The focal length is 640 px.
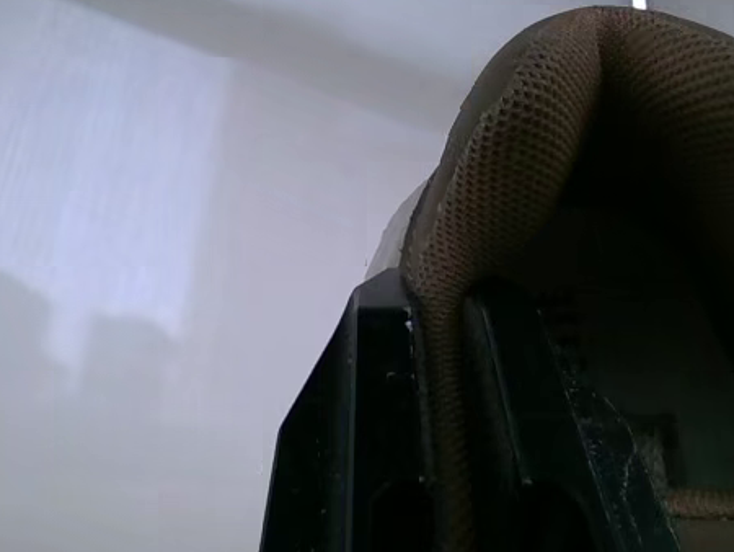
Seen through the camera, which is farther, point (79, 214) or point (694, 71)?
point (79, 214)

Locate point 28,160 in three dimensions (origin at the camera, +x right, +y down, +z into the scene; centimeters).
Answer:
(-23.0, -7.8, 43.0)

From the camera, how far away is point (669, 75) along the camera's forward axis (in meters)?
0.081

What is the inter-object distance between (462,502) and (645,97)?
0.056 m

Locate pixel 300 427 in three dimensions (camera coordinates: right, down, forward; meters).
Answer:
(-0.007, 0.015, 0.066)

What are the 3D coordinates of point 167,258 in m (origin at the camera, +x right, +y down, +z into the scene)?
(-0.140, -0.013, 0.451)

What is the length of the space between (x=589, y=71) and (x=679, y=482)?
2.42 inches

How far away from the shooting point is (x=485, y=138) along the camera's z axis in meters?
0.077

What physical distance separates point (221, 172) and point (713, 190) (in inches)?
16.86

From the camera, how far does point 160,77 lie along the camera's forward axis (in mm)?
481

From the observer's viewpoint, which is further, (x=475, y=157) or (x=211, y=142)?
(x=211, y=142)

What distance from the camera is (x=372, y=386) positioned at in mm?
68

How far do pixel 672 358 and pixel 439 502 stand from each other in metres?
0.054

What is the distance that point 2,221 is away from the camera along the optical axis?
418mm

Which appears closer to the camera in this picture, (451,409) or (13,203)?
(451,409)

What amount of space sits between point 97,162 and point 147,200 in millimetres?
43

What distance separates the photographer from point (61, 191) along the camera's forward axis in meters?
0.434

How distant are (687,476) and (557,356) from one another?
0.043m

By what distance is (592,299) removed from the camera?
0.105 m

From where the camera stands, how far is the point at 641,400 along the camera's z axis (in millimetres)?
103

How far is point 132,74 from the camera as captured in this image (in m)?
0.473
